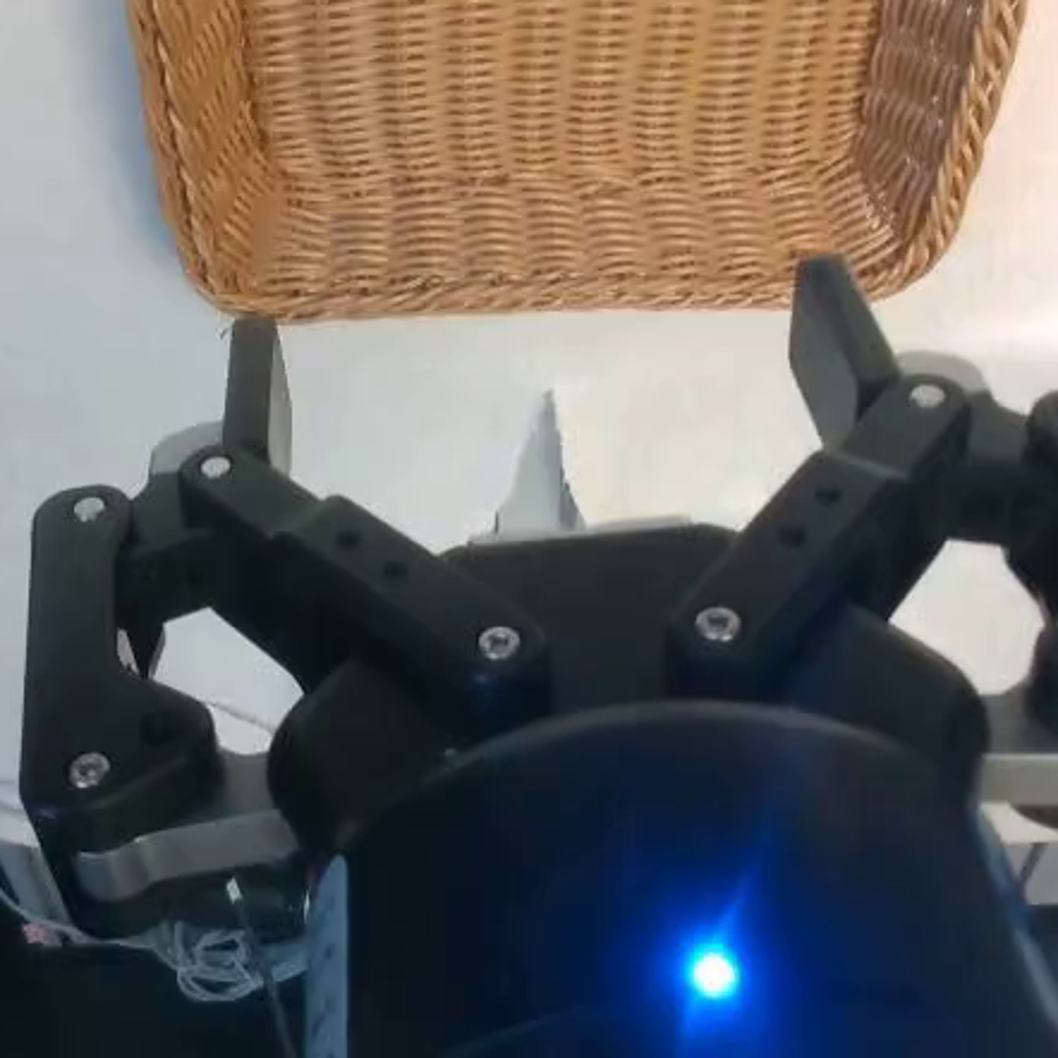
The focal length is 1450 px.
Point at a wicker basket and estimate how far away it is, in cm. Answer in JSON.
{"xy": [422, 111], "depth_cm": 56.9}
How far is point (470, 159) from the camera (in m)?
0.587
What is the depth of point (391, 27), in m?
0.544
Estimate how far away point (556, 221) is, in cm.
59.0
